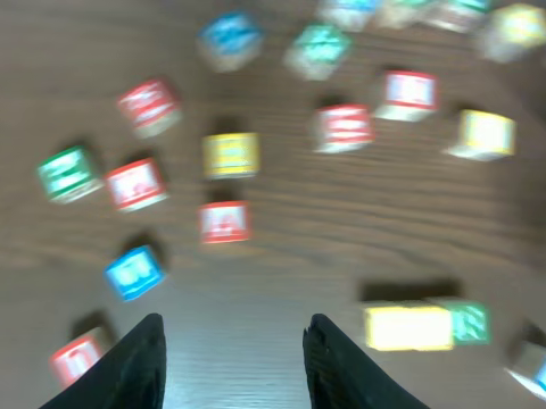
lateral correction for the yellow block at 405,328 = right
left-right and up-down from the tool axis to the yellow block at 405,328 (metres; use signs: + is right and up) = [0.132, -0.136]
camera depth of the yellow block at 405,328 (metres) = 0.280
